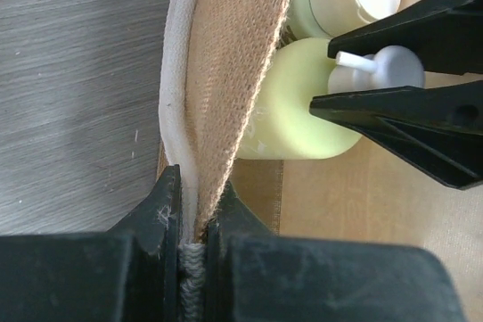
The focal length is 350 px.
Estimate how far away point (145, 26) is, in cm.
31.5
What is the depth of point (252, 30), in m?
0.107
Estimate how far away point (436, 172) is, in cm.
16.0
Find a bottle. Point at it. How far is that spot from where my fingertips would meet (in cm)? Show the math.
Where the fingertips would meet: at (192, 175), depth ≈ 14.9 cm
Bottle: at (282, 131), depth ≈ 19.9 cm
Forward = object depth - fingertip depth = 19.9 - 14.9 = 5.0 cm
Right of the fingertips ≈ 5.0 cm
Down from the fingertips ≈ -1.9 cm
Distance = √(forward² + right² + down²) = √(5.0² + 5.0² + (-1.9)²) = 7.3 cm
